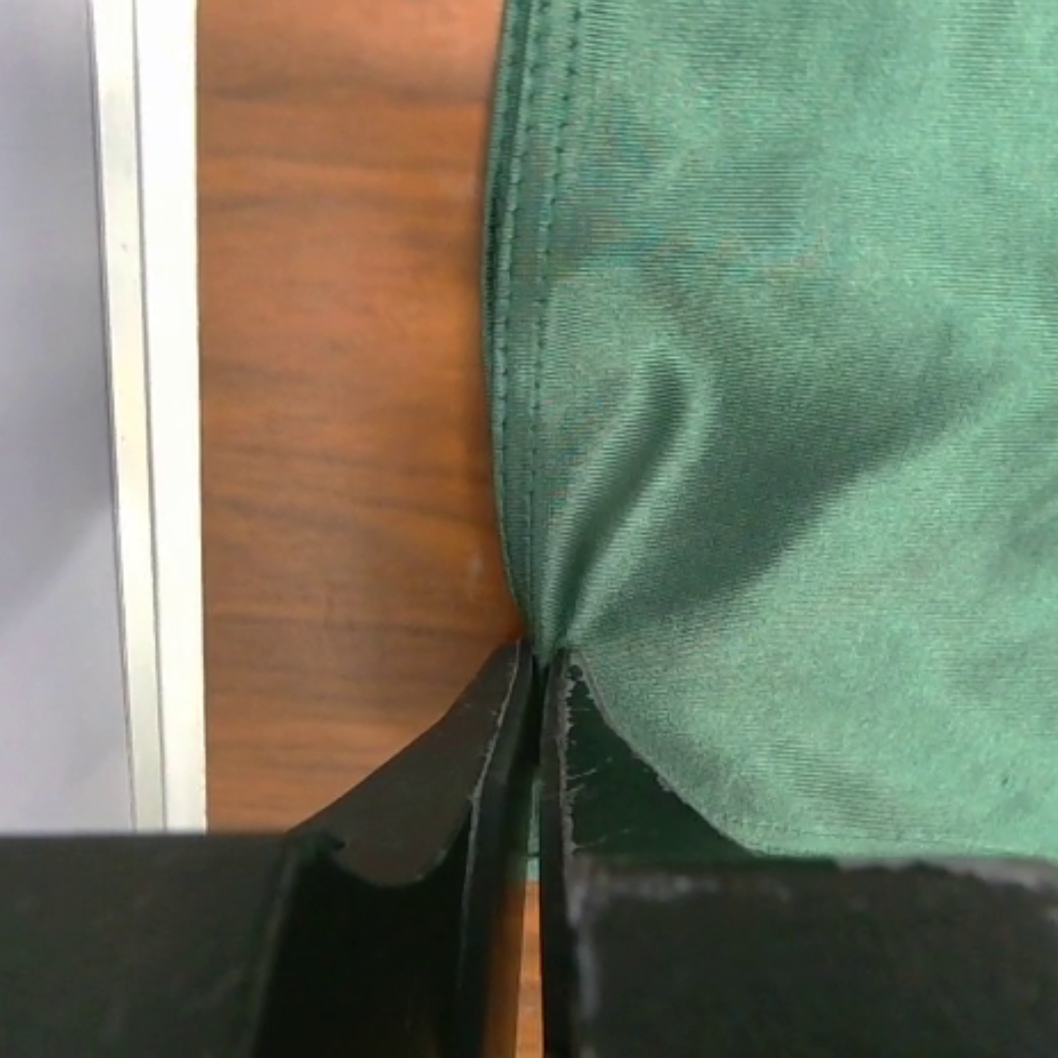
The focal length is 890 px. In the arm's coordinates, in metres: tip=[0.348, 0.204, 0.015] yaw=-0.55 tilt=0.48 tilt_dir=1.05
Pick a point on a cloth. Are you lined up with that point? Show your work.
Cloth: pixel (899, 268)
Spot straight below the gripper: (541, 664)
Error right in the picture ≈ 0.052 m
Error up in the picture ≈ 0.065 m
Picture right, in the arm's axes = (cos(yaw), sin(yaw)) = (cos(-0.55), sin(-0.55)) = (0.853, -0.523)
Picture up, in the arm's axes = (-sin(yaw), cos(yaw)) = (0.523, 0.853)
Move = error right × picture right + error up × picture up = 0.052 × (0.853, -0.523) + 0.065 × (0.523, 0.853) = (0.078, 0.028) m
New position = tip + move = (0.348, 0.204) + (0.078, 0.028) = (0.426, 0.232) m
Distance to move = √(0.078² + 0.028²) = 0.083 m
Lined up (within 0.02 m)? 0.083 ≥ 0.02, so no
